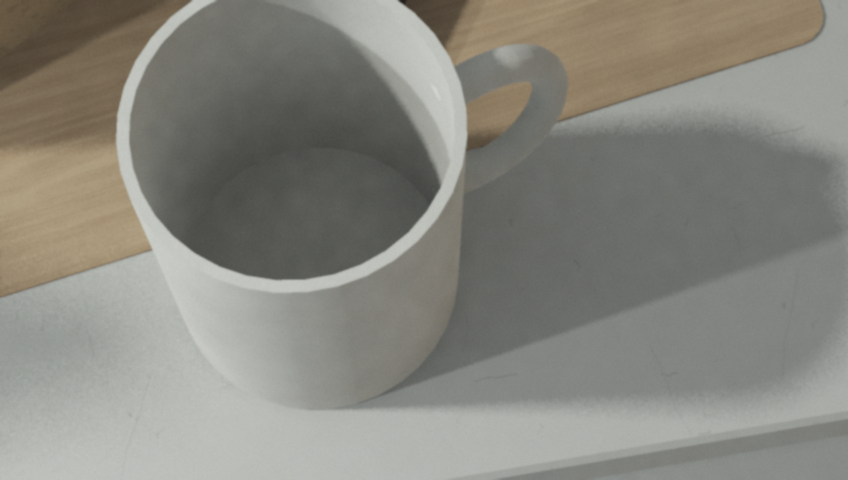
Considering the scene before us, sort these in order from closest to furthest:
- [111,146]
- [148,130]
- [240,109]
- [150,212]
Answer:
[150,212]
[148,130]
[240,109]
[111,146]

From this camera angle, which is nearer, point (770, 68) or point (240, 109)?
point (240, 109)

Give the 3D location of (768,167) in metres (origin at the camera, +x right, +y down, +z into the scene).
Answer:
(0.107, -0.022, 0.534)

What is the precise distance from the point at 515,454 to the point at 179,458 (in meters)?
0.098

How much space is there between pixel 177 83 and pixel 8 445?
12.9cm

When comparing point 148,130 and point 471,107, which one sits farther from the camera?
point 471,107

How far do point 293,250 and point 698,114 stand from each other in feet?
0.439

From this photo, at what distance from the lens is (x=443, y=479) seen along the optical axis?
1.644ft

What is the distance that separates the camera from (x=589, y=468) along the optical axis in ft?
1.681

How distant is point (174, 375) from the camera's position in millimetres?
511

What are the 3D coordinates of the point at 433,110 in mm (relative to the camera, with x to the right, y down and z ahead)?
(2, -34, 454)

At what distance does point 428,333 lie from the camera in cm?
49.1

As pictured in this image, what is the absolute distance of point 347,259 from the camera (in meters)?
0.518

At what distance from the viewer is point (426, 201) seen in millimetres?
525

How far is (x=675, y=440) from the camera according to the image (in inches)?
19.88

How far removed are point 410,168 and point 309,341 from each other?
0.302ft

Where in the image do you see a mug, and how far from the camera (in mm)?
[315,183], 526 mm

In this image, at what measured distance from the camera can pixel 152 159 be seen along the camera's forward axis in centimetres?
45.0
